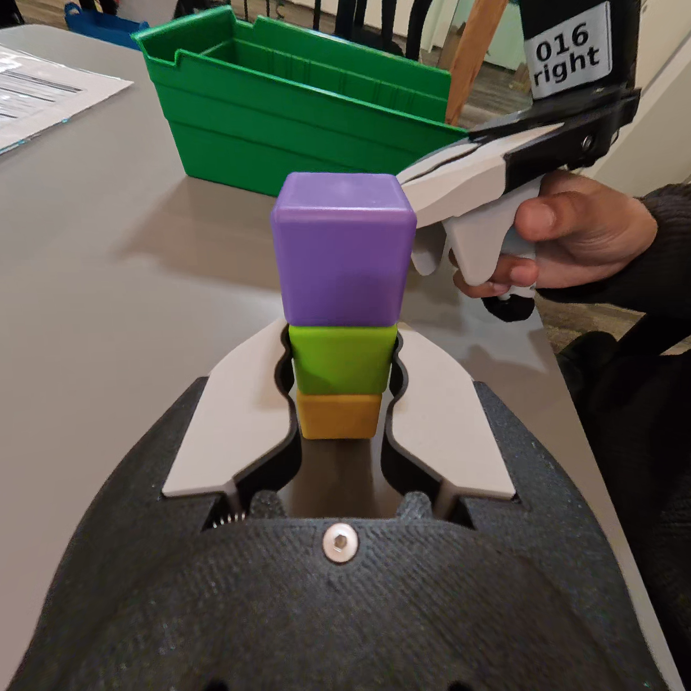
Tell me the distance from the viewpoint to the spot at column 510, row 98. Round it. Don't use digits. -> Four hundred eleven centimetres
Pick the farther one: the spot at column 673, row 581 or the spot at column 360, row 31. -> The spot at column 360, row 31
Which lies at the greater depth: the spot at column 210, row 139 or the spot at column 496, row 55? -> The spot at column 496, row 55
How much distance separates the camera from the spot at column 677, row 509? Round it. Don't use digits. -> Nineteen centimetres
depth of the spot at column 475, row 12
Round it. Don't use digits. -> One hundred ninety centimetres
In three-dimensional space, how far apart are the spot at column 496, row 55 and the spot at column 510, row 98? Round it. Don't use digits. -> One hundred nine centimetres
